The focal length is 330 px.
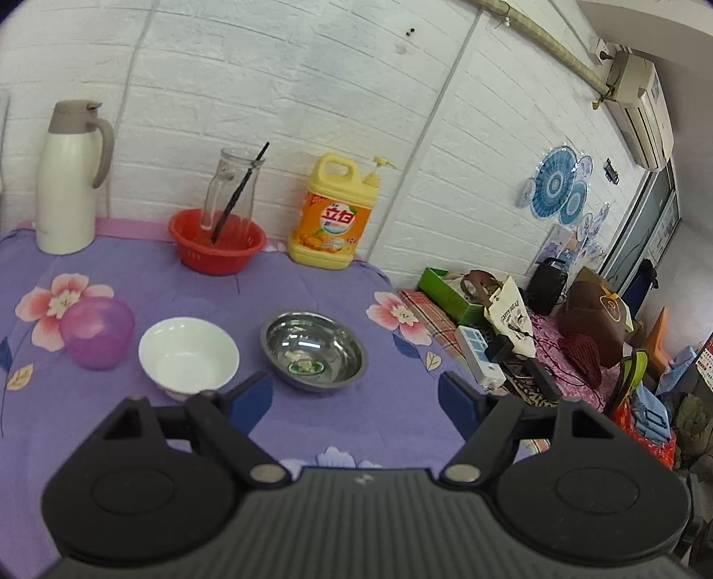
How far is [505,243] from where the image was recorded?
115.9cm

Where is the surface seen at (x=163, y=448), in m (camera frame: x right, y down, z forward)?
(-0.047, 0.035, 0.059)

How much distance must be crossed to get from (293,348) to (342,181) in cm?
35.7

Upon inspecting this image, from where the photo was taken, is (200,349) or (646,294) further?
(646,294)

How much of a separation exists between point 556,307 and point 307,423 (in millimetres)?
1440

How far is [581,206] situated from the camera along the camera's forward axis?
1282 millimetres

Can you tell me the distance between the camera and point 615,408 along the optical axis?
89.8cm

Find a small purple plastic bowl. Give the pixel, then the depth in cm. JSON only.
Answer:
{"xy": [96, 332], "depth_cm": 31.9}

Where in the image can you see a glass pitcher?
(232,191)

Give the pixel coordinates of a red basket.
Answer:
[222,244]

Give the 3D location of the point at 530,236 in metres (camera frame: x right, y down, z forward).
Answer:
(0.654, -0.243, 1.218)

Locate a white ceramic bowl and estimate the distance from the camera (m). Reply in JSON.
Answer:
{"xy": [188, 353], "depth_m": 0.353}

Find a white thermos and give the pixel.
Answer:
[67,177]

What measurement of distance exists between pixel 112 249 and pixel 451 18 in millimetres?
878

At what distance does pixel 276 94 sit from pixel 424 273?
69.3 cm

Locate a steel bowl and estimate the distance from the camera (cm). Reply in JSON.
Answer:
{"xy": [314, 351], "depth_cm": 45.6}

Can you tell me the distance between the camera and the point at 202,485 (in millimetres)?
51

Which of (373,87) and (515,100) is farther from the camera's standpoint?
(515,100)

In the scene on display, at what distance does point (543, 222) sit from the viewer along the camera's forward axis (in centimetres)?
120.5

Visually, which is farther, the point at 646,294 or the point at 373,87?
the point at 646,294

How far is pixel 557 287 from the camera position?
52.36 inches

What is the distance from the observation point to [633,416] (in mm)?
867

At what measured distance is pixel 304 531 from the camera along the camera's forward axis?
1.74 inches
